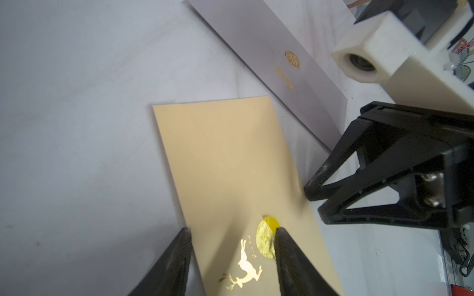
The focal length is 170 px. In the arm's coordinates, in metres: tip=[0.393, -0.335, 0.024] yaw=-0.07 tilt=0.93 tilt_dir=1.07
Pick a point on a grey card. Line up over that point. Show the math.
Grey card: pixel (282, 72)
Going straight down, the gripper lands at: (223, 234)
Gap right in the image ≈ 0.070 m
Gap up in the image ≈ 0.150 m
Image right, in the arm's axes = (cos(yaw), sin(yaw)) = (cos(-0.07), sin(-0.07)) = (0.998, -0.070)
Image up, in the arm's axes = (-sin(yaw), cos(yaw)) = (0.070, 0.998)
Move = gap right * image right + gap up * image up = 0.070 * (0.998, -0.070) + 0.150 * (0.070, 0.998) = (0.080, 0.145) m
Goal = tip + move = (0.393, -0.335) + (0.080, 0.145) = (0.473, -0.190) m
Distance to move = sqrt(0.080^2 + 0.145^2) = 0.166 m
Lined up already (within 0.02 m)? 0.166 >= 0.02, so no
